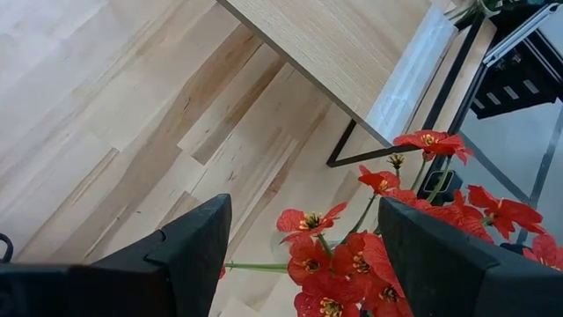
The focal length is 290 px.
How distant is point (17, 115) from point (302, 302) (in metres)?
0.366

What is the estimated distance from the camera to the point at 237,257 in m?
0.375

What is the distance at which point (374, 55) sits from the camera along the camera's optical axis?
0.308 metres

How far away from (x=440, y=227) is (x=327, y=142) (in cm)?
36.6

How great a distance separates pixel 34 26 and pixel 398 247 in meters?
0.441

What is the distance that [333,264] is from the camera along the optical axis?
0.160 meters

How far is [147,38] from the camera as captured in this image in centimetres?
36.9

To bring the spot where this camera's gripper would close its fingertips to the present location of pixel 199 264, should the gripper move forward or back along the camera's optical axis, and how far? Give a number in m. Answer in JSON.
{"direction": "back", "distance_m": 0.038}

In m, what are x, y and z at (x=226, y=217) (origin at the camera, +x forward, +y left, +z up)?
(0.094, 0.019, -0.018)

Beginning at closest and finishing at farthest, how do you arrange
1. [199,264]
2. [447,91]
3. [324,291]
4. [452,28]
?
[199,264] < [324,291] < [447,91] < [452,28]

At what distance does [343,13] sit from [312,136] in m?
0.179

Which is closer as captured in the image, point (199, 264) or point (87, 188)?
point (199, 264)

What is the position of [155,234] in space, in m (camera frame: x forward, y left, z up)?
(0.070, 0.032, -0.018)

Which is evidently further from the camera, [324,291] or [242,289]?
[242,289]

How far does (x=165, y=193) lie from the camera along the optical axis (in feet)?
1.161

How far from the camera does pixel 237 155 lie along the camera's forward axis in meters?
0.391

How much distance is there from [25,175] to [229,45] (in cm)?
29.0

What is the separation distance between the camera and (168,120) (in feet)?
1.200

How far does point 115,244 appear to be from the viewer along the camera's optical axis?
1.078ft

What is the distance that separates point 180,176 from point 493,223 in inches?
12.77

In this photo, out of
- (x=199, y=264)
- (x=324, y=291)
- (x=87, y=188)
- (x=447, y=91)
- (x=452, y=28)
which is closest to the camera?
(x=199, y=264)

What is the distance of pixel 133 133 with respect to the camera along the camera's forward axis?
35.0 cm

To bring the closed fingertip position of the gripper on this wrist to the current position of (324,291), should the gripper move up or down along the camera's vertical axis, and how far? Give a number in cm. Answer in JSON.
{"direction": "down", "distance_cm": 5.3}

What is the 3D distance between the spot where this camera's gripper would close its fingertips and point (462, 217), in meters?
0.068

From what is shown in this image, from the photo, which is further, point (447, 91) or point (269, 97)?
point (269, 97)

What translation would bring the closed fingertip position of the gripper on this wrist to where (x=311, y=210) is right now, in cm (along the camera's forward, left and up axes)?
(31.0, -3.2, -5.4)

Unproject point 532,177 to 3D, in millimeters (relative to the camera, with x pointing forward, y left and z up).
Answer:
(1873, -1658, -109)
